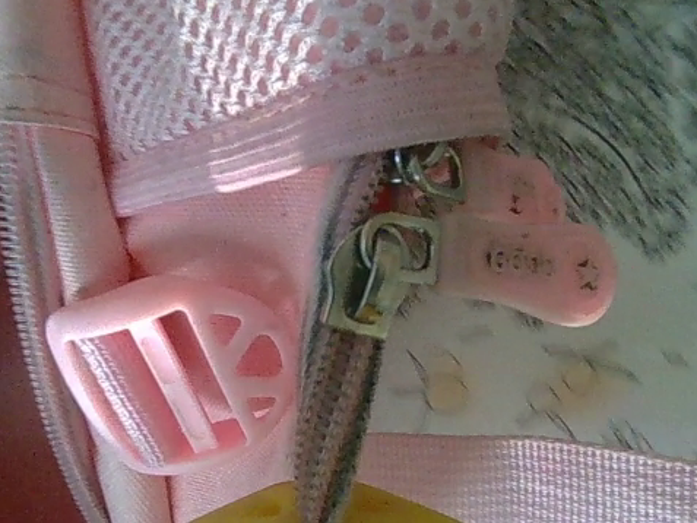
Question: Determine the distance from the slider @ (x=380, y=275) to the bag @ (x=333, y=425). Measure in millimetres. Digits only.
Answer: 21

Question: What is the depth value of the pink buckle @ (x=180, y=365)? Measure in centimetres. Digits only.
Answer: 9.0

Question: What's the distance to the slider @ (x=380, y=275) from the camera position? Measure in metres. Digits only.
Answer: 0.074

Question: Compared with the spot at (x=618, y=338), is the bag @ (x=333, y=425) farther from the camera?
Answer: no

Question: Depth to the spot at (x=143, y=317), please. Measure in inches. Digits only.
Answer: 3.4

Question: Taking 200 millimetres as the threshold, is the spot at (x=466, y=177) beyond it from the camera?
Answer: no

